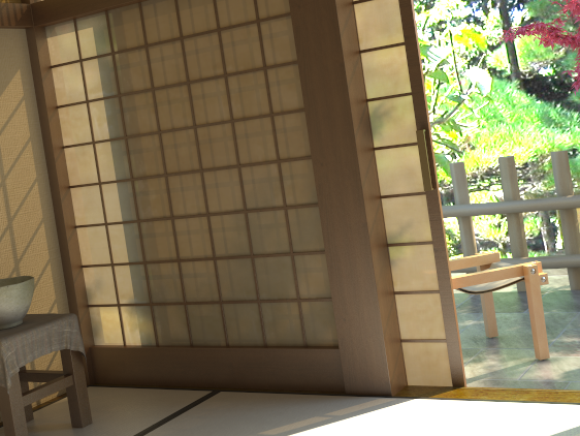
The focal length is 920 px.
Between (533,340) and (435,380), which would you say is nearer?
(435,380)

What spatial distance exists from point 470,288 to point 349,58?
1.64m

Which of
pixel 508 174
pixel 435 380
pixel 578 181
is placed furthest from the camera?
pixel 578 181

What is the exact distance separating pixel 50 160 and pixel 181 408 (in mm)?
1752

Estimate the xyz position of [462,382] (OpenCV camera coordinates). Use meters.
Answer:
(0.86, 0.82, 4.65)

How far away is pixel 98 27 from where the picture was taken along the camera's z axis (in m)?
5.33

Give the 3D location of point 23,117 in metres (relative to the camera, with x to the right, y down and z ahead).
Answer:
(-1.61, -0.61, 5.45)

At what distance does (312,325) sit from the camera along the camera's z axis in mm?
4919

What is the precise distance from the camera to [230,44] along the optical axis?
4.89 m

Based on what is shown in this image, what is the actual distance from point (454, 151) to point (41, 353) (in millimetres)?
6742

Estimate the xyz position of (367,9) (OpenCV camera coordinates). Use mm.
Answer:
(393, -1049, 4580)

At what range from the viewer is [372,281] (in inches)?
181

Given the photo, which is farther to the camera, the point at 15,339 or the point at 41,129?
the point at 41,129

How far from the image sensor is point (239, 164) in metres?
4.98

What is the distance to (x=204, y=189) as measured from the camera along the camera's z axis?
512cm

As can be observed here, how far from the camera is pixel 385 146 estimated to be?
15.3 ft

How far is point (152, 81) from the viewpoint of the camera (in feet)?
17.0

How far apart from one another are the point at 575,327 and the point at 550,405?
179 cm

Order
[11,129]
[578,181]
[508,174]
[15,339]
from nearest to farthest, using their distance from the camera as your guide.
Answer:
[15,339], [11,129], [508,174], [578,181]

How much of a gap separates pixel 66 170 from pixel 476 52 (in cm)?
595

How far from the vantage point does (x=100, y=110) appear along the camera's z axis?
5.42 meters

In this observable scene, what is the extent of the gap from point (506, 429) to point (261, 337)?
5.17 feet

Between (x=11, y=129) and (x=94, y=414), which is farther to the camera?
(x=11, y=129)
